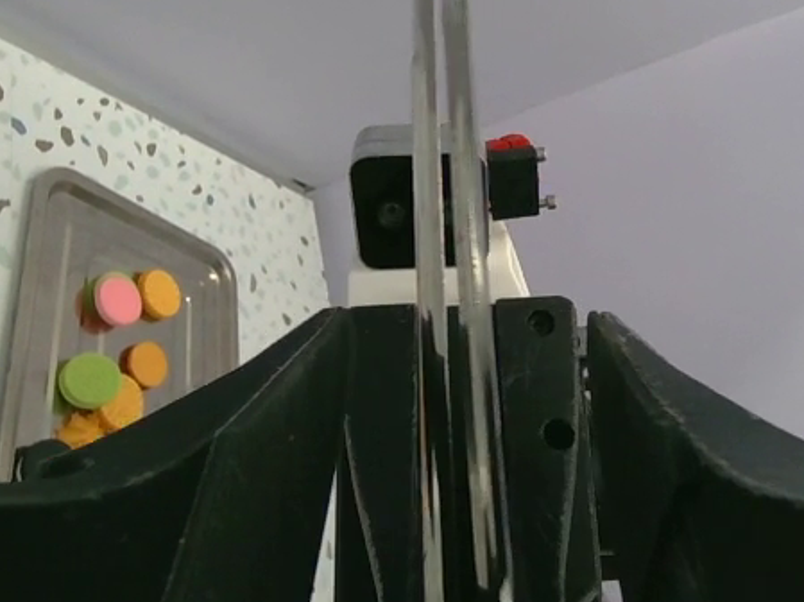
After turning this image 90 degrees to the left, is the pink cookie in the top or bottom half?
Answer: bottom
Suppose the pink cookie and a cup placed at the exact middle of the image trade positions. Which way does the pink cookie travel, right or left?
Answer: right
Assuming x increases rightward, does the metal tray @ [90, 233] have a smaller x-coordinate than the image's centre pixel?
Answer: yes
